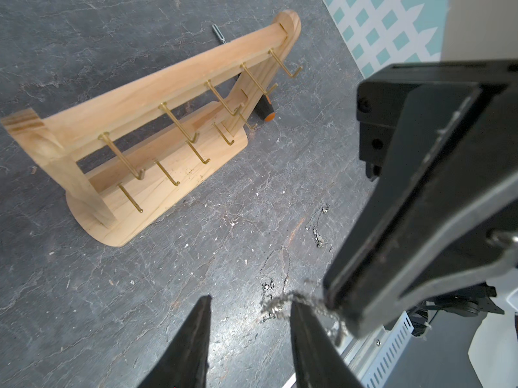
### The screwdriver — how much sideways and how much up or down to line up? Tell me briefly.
That's 24 mm right and 33 mm up.

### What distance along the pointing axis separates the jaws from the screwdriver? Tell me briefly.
Roughly 337 mm.

